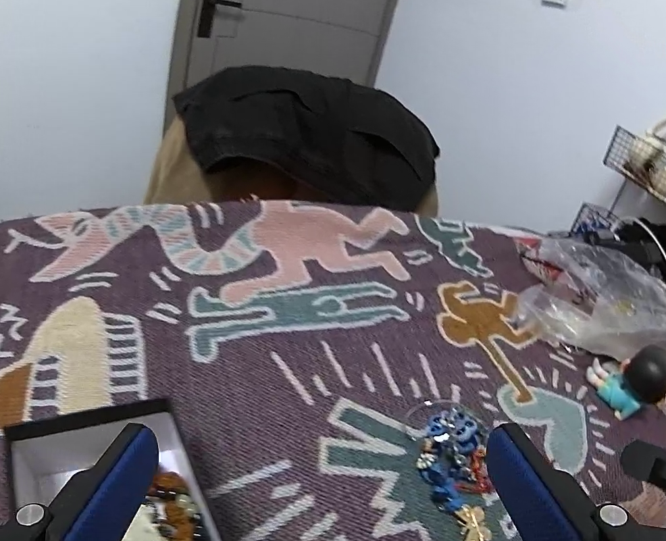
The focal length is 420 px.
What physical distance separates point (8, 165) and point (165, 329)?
61.19 inches

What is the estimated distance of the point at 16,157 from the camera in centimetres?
125.7

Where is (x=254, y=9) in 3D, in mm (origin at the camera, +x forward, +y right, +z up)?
(1367, -292, 1020)

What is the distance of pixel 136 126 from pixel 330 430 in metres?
1.554

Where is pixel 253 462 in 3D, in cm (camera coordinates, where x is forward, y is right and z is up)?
(25.3, -5.3, -12.7)

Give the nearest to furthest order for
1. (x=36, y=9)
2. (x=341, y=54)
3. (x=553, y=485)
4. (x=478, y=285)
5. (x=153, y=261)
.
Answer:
(x=553, y=485) < (x=153, y=261) < (x=478, y=285) < (x=36, y=9) < (x=341, y=54)

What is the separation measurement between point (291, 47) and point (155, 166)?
1157 millimetres

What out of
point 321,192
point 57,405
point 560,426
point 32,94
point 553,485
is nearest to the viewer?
point 553,485

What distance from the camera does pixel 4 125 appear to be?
1162mm

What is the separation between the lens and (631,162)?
0.697m

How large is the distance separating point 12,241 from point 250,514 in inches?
14.85

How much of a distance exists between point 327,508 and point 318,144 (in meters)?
0.592

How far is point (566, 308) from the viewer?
0.465m

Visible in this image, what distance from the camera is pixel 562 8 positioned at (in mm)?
872

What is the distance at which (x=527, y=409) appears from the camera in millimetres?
353

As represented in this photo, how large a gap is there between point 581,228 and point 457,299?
509 mm

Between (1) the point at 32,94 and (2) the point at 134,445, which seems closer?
(2) the point at 134,445

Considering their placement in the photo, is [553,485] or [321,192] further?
[321,192]

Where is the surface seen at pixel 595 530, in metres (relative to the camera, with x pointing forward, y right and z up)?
(0.058, 0.053, -0.050)

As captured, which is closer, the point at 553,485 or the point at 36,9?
the point at 553,485

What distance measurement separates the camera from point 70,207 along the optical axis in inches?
58.79

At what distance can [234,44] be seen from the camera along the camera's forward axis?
1.425 m

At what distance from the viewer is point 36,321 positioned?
29.7 cm
